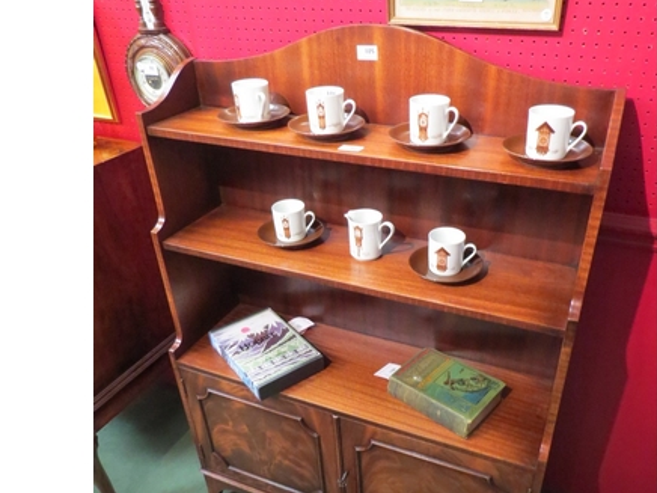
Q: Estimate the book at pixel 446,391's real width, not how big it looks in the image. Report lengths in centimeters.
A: For the book at pixel 446,391, the width is 11.0 cm.
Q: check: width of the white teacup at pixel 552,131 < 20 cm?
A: Yes.
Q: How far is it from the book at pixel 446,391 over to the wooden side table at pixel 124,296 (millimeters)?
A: The Euclidean distance from the book at pixel 446,391 to the wooden side table at pixel 124,296 measures 710 mm.
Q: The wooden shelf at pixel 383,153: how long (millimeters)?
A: Judging from the image, the wooden shelf at pixel 383,153 is about 661 mm long.
